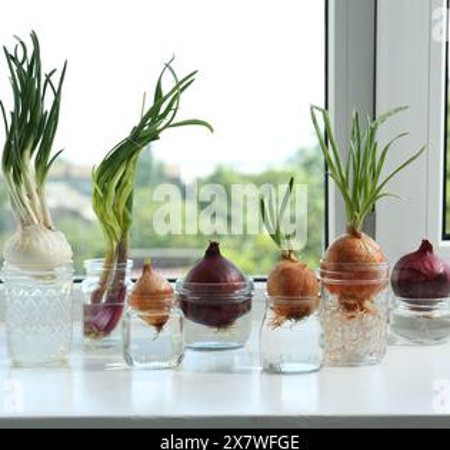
Prompt: Looking at the yellow onion @ (355, 269), how wide is it (meters)? Just the number.
Response: 0.07

Prompt: Measure the width of the onion @ (215, 292) from the image. (Unit: meters) Just the number.
Response: 0.07

Prompt: Not the length, the width: how wide is the glass jar @ (37, 315) (meters)? Just the number.
Response: 0.07

Prompt: Which of these two is the bigger thing: the glass jar @ (37, 315), the sprouted onion @ (122, 197)?
Response: sprouted onion

